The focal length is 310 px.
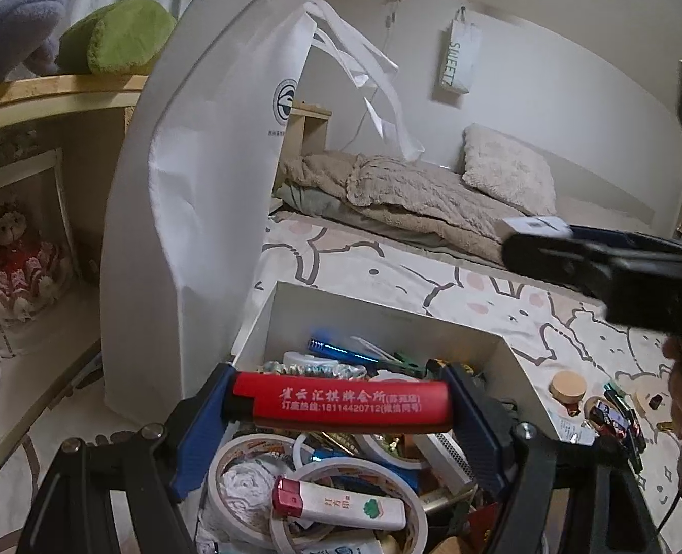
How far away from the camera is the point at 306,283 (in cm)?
54.3

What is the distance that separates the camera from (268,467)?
17.7 cm

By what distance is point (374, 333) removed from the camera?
0.322 metres

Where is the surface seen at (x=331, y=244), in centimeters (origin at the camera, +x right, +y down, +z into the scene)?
(-2.1, -7.4, 70.4)

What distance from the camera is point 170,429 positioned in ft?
0.227

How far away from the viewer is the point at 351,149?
3.979 feet

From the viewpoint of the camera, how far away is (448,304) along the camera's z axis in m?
0.588

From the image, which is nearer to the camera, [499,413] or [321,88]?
[499,413]

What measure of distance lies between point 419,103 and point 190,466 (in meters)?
1.305

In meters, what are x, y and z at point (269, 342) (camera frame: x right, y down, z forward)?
(-0.077, 0.071, 0.327)

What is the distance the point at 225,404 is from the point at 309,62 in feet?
4.435

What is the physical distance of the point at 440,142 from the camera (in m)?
1.132

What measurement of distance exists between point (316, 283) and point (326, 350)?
24.9 centimetres

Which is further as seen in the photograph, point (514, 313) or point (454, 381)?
point (514, 313)

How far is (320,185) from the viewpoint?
847 millimetres

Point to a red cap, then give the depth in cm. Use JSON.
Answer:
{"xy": [288, 498], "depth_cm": 13.1}

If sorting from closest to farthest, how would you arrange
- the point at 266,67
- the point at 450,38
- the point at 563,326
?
the point at 266,67, the point at 563,326, the point at 450,38

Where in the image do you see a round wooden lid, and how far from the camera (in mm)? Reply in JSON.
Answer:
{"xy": [568, 385], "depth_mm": 387}

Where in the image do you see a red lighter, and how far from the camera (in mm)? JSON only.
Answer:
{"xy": [344, 403], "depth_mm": 96}

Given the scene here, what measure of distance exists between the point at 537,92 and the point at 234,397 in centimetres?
144.7
